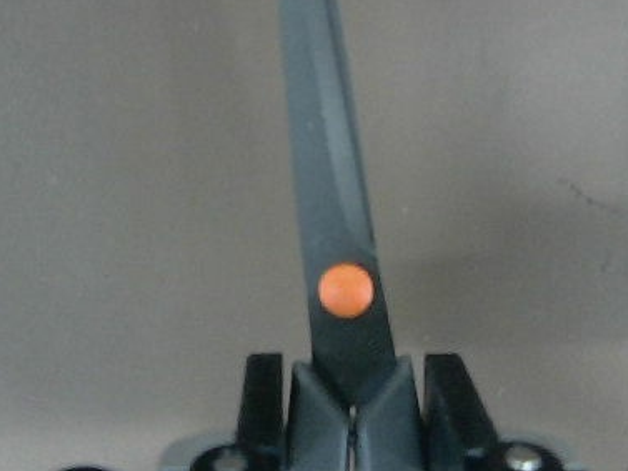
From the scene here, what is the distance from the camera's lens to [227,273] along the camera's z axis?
0.605 ft

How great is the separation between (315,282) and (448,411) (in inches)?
1.29

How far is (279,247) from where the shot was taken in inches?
7.25

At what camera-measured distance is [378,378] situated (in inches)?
5.65

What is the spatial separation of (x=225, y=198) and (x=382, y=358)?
0.059 m

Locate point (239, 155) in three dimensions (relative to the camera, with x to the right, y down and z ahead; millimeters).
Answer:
(-18, -19, 179)

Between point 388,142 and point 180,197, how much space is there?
0.166 feet

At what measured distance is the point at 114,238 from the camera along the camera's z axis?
18.3 cm

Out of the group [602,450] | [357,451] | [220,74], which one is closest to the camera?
[357,451]

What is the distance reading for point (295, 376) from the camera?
0.473ft

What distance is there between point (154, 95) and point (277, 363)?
0.222 ft

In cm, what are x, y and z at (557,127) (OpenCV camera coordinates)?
(5.6, -2.5, 17.8)

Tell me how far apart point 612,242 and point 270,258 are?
0.267 ft

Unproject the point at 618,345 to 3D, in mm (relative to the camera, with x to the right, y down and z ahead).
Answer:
(74, 26, 191)

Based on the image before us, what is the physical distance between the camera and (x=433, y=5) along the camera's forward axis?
0.173 m

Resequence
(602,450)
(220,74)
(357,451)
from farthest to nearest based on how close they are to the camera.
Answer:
(602,450)
(220,74)
(357,451)

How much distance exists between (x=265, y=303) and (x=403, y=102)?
0.190 ft

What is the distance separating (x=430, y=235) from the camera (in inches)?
7.27

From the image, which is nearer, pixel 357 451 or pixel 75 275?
pixel 357 451

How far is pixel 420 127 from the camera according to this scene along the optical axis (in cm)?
17.8

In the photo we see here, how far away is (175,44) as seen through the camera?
17.3cm

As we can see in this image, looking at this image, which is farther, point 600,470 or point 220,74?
point 600,470

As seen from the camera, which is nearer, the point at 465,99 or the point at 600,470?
the point at 465,99
